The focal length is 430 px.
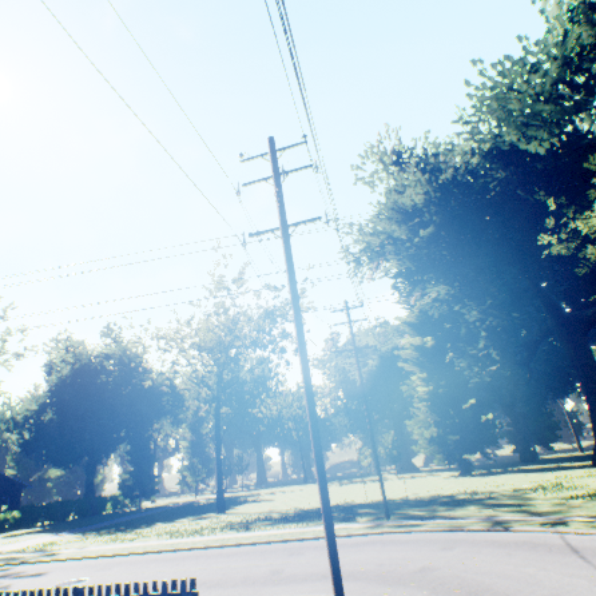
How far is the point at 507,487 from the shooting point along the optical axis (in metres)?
32.0

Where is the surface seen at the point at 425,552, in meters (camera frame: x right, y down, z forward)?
(3.99, 8.11, 13.97)

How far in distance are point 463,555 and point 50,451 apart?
51802mm

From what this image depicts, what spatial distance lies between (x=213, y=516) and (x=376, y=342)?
47860mm

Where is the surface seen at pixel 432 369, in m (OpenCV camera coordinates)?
(16.80, 9.14, 56.15)

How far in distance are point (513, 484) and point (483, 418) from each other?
76.0 feet

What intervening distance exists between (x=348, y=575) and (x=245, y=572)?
12.1 feet

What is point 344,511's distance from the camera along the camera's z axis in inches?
1106

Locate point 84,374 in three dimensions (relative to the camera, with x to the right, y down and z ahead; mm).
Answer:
(-28766, 10331, 55004)

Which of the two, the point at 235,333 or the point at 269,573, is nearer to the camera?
the point at 269,573

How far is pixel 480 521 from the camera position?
1807 centimetres

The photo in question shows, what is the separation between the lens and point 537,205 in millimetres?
37774

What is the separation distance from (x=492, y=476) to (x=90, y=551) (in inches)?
1488

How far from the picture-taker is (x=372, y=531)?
18.5 m

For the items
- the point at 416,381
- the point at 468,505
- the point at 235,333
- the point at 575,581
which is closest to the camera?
the point at 575,581

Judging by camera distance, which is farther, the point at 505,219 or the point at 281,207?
the point at 505,219

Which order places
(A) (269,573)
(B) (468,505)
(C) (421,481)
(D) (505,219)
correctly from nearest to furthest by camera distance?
(A) (269,573) < (B) (468,505) < (D) (505,219) < (C) (421,481)

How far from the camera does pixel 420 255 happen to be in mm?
35971

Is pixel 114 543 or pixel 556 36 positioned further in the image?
pixel 114 543

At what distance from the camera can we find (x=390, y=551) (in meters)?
14.7

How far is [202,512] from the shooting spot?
130 feet

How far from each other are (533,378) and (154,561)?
61569 millimetres

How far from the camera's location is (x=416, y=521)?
1988 cm
